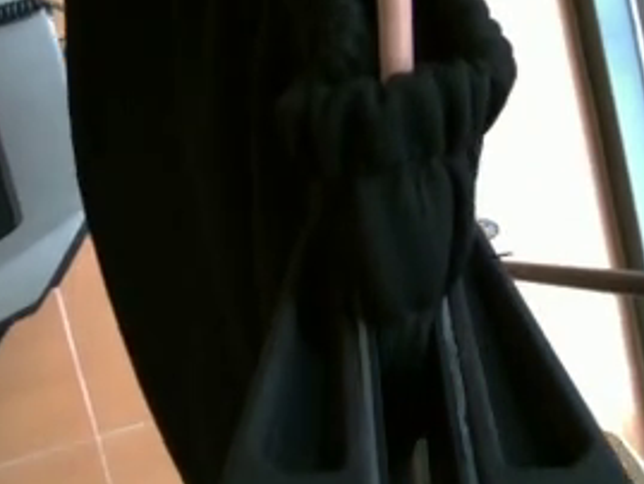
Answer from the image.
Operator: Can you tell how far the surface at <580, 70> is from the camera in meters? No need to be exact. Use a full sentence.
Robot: The z-distance from the camera to the surface at <580, 70> is 1.4 meters.
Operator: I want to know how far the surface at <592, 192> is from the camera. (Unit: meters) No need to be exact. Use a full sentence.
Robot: The photo places the surface at <592, 192> at a depth of 1.4 meters.
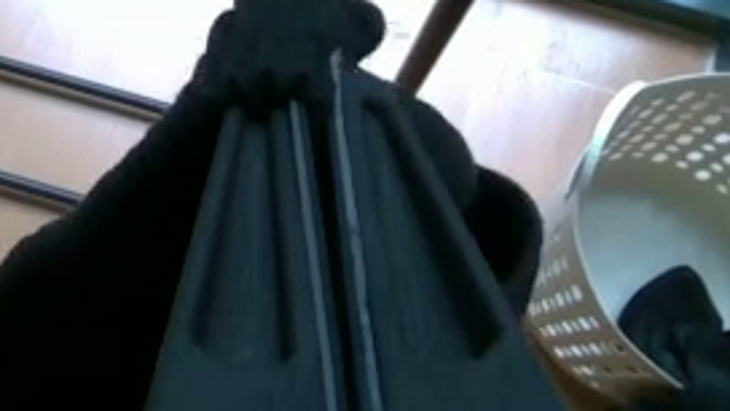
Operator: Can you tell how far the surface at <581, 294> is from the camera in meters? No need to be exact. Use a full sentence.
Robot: The z-distance from the camera to the surface at <581, 294> is 1.0 meters.
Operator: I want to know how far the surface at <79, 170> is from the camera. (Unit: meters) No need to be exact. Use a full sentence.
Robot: The photo places the surface at <79, 170> at a depth of 1.2 meters.
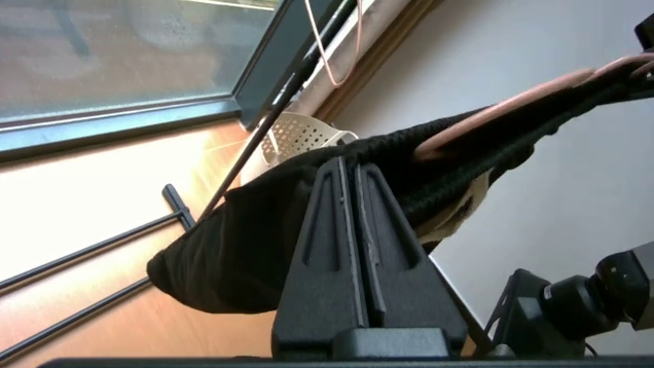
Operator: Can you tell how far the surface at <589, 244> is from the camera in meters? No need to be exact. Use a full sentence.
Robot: The z-distance from the camera to the surface at <589, 244> is 1.3 meters.
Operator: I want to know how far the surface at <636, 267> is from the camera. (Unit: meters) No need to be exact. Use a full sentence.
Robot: The photo places the surface at <636, 267> at a depth of 0.5 meters.
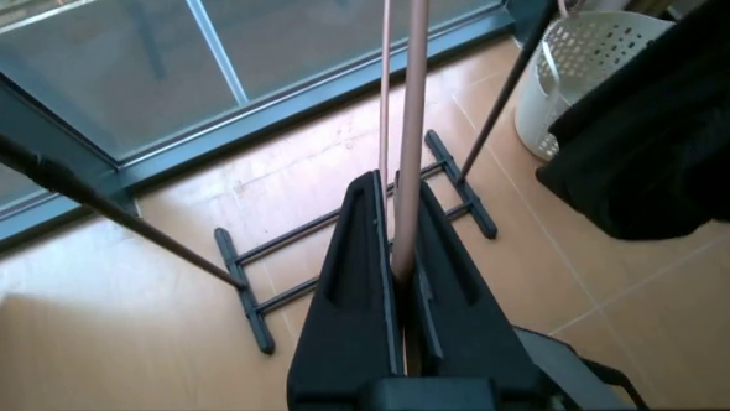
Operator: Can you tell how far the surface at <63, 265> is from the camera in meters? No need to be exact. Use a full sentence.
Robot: The z-distance from the camera to the surface at <63, 265> is 1.3 meters.
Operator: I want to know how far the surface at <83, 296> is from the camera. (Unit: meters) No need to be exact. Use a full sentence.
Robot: The photo places the surface at <83, 296> at a depth of 1.3 meters.
